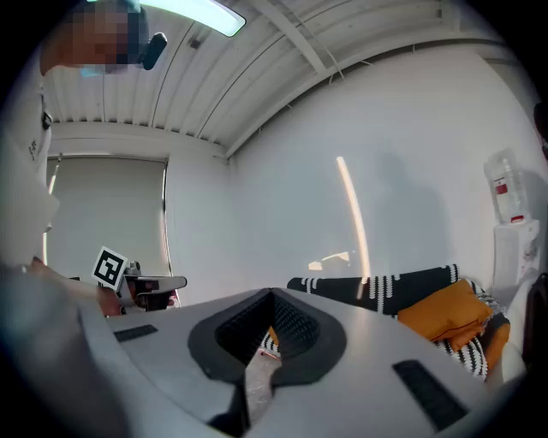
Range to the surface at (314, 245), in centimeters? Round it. 124 cm.
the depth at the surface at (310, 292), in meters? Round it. 1.16 m.
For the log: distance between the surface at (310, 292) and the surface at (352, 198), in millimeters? 958 mm.
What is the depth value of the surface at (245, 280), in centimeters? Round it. 189 cm.
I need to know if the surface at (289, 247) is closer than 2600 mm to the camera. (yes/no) Yes.
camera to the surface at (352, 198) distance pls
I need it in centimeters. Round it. 100 cm.
